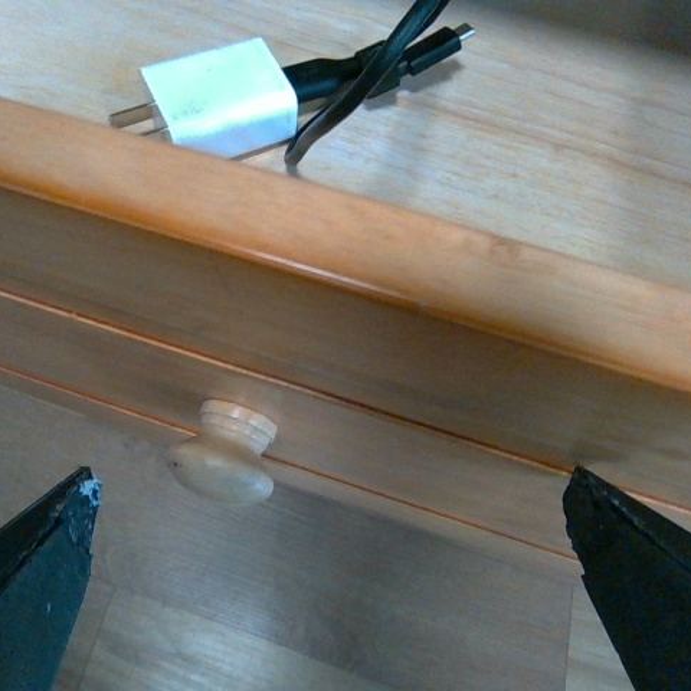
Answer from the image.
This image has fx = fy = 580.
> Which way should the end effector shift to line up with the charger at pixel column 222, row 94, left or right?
left
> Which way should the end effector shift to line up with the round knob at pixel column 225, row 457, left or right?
left
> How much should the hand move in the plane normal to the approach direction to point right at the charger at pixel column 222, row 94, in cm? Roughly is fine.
2 cm left, 5 cm up
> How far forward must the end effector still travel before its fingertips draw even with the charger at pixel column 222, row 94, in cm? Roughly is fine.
roughly 10 cm
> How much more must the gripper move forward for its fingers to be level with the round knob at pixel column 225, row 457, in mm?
roughly 11 mm
